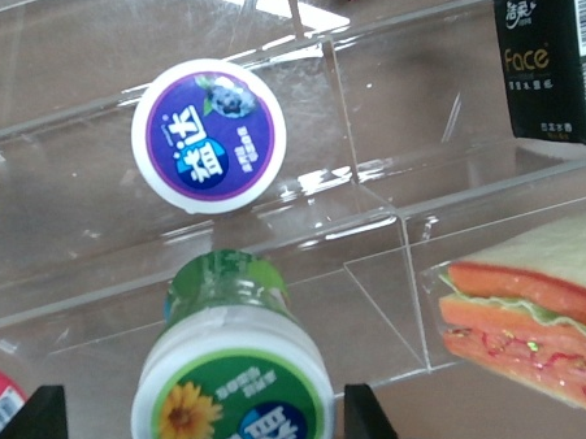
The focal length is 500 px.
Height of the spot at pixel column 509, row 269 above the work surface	17.8 centimetres
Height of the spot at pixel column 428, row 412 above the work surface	0.0 centimetres
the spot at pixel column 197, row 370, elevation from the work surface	22.9 centimetres
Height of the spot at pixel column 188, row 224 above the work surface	0.0 centimetres
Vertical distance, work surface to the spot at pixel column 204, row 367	22.9 centimetres
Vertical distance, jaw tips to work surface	20.7 centimetres
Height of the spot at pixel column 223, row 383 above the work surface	23.0 centimetres
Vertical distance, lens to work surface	34.9 centimetres
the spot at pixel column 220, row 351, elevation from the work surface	22.9 centimetres
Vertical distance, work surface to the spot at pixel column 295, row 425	23.0 centimetres
